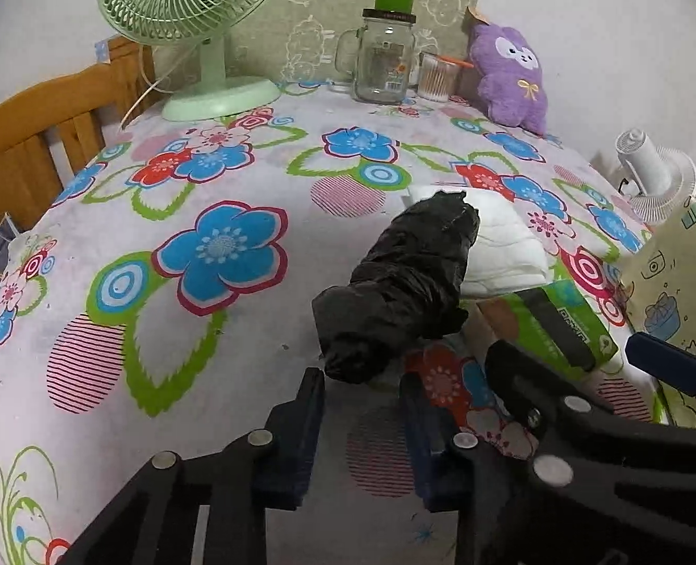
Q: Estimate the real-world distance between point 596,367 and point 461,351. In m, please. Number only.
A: 0.069
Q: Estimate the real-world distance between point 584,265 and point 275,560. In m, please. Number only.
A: 0.265
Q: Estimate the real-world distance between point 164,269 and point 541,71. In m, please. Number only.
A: 0.611
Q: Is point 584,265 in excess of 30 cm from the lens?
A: no
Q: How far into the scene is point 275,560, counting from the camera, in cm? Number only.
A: 7.8
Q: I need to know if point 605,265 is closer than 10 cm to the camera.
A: no
